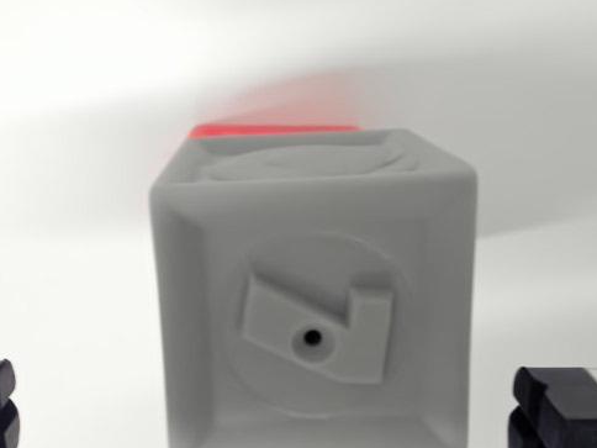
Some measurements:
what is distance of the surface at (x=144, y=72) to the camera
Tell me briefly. Somewhere near 194 millimetres.
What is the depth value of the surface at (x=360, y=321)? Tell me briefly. The surface at (x=360, y=321) sits about 102 millimetres away.
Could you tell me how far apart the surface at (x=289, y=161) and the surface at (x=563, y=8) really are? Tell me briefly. roughly 115 millimetres
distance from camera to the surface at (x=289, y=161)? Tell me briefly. Its depth is about 129 millimetres.
